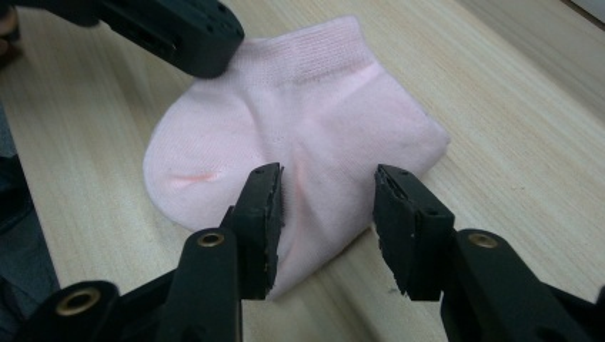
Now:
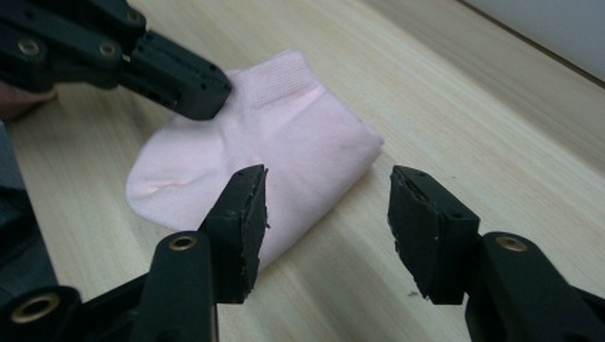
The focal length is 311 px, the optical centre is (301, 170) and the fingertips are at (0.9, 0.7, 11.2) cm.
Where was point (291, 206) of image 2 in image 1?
[339, 208]
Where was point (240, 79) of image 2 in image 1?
[280, 44]
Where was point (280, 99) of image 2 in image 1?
[327, 74]
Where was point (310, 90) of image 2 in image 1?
[364, 67]
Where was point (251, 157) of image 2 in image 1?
[293, 146]
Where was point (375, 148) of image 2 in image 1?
[441, 149]
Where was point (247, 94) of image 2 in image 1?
[289, 65]
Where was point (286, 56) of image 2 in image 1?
[338, 21]
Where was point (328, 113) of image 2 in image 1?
[389, 101]
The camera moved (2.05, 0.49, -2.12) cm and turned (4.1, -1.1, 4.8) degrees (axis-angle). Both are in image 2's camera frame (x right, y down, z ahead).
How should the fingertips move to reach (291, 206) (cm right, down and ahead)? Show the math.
In image 1: (339, 208)
Lens distortion: small
Corrected for the turn = (339, 208) rotated by (-4.1, 1.1, -4.8) degrees = (350, 227)
Disparity in x = 350 - 291 = 59 px
Pixels from centre = 350 - 301 = 49 px
Depth = (focal length * move right - pixels from centre * move ahead) / disparity = (311 * 2.05 - 49 * (-2.12)) / 59 = (637.55 - (-103.88)) / 59 = 741.43 / 59 = 12.6 cm
Right of the camera = (x - centre x) * depth / focal length = (291 - 301) * 12.6 / 311 = -0.4 cm
Down from the camera = (y - centre y) * depth / focal length = (206 - 170) * 12.6 / 311 = 1.5 cm
From the fingertips = (right, down, depth) - fingertips = (-0.4, 1.5, 12.6) - (0.9, 0.7, 11.2) = (-1.3, 0.8, 1.4) cm
Would the fingertips close on that exact spot? maybe
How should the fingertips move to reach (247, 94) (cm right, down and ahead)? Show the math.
In image 1: (289, 65)
Lens distortion: small
Corrected for the turn = (289, 65) rotated by (-4.1, 1.1, -4.8) degrees = (288, 90)
Disparity in x = 288 - 247 = 41 px
Pixels from centre = 288 - 301 = -13 px
Depth = (focal length * move right - pixels from centre * move ahead) / disparity = (311 * 2.05 - (-13) * (-2.12)) / 41 = (637.55 - 27.56) / 41 = 609.99 / 41 = 14.9 cm
Right of the camera = (x - centre x) * depth / focal length = (247 - 301) * 14.9 / 311 = -2.6 cm
Down from the camera = (y - centre y) * depth / focal length = (94 - 170) * 14.9 / 311 = -3.6 cm
From the fingertips = (right, down, depth) - fingertips = (-2.6, -3.6, 14.9) - (0.9, 0.7, 11.2) = (-3.5, -4.3, 3.7) cm
Would the fingertips close on that exact spot? no
